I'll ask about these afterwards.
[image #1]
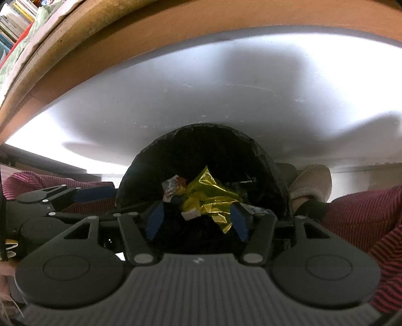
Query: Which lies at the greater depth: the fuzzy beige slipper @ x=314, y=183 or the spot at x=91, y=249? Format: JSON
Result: {"answer": "fuzzy beige slipper @ x=314, y=183"}
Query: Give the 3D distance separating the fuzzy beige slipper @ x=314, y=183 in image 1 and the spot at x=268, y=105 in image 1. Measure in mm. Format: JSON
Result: {"answer_mm": 251}
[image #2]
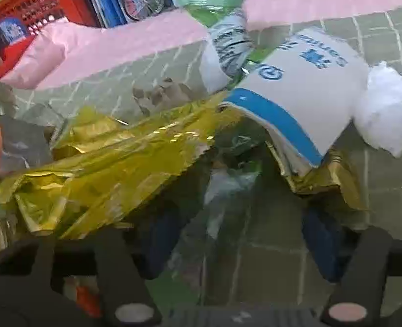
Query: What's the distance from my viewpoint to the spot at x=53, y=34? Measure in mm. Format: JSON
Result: {"answer_mm": 532}
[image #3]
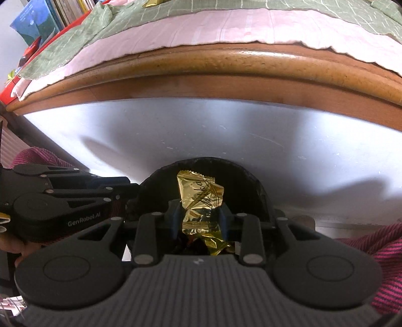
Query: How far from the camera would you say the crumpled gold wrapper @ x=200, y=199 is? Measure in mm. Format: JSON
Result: {"answer_mm": 132}
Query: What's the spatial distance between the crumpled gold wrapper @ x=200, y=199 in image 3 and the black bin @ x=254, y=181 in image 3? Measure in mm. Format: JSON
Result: {"answer_mm": 211}
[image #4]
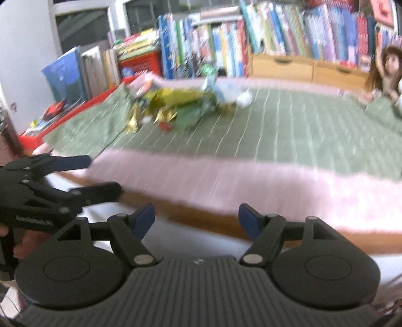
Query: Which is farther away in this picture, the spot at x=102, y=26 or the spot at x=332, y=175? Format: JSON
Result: {"answer": "spot at x=102, y=26"}
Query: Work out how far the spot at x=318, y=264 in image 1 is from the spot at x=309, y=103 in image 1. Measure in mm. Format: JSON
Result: {"answer_mm": 223}
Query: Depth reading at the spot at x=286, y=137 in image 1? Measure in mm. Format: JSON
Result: {"answer_mm": 319}
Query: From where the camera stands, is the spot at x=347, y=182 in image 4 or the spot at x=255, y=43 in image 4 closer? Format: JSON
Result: {"answer": "spot at x=347, y=182 in image 4"}
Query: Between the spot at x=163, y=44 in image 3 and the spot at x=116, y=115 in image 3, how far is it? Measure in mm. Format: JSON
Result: {"answer_mm": 215}
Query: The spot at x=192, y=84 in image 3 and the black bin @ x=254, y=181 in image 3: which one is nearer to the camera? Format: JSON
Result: {"answer": "spot at x=192, y=84 in image 3"}
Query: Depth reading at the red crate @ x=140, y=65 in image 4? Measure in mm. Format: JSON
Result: {"answer_mm": 726}
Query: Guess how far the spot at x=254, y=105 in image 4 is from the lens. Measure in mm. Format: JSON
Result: {"answer_mm": 396}
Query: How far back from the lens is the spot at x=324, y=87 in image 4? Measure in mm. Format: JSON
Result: {"answer_mm": 495}
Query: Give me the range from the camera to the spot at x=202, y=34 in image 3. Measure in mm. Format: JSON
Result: {"answer_mm": 132}
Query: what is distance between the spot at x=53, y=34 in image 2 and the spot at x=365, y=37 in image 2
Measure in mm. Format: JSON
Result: {"answer_mm": 474}
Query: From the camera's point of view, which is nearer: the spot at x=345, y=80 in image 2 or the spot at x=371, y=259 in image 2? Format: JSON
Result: {"answer": "spot at x=371, y=259 in image 2"}
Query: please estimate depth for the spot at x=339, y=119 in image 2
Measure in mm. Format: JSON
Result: {"answer_mm": 169}
